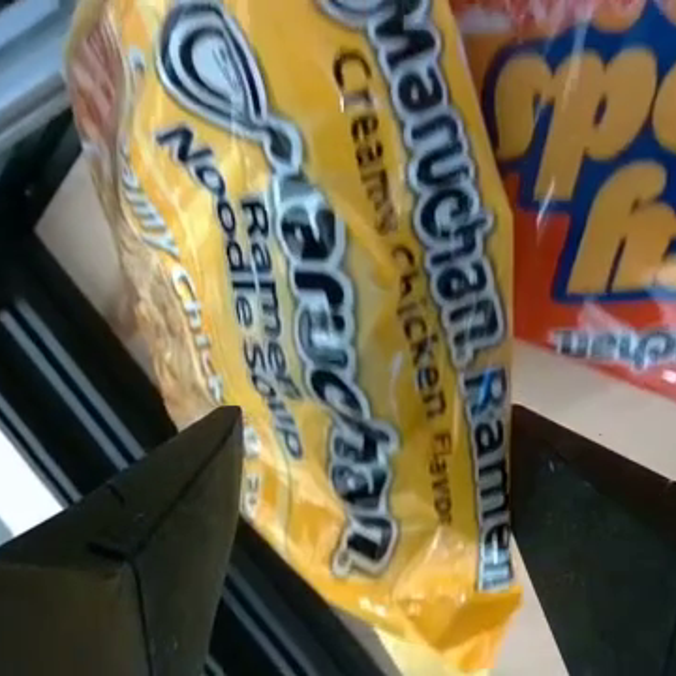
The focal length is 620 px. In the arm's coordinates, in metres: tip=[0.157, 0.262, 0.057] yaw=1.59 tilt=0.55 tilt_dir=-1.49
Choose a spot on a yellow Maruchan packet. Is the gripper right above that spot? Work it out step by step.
Yellow Maruchan packet: at (329, 299)
Spot straight below the gripper: (383, 440)
Error right in the picture ≈ -0.005 m
Error up in the picture ≈ 0.028 m
Picture right, in the arm's axes = (cos(yaw), sin(yaw)) = (cos(1.59), sin(1.59)) = (-0.019, 1.000)
Picture up, in the arm's axes = (-sin(yaw), cos(yaw)) = (-1.000, -0.019)
Move = error right × picture right + error up × picture up = -0.005 × (-0.019, 1.000) + 0.028 × (-1.000, -0.019) = (-0.028, -0.006) m
Goal = tip + move = (0.157, 0.262) + (-0.028, -0.006) = (0.129, 0.256) m
Length of the move = √((-0.028)² + (-0.006)²) = 0.029 m
Lined up (within 0.02 m)? 0.029 ≥ 0.02, so no
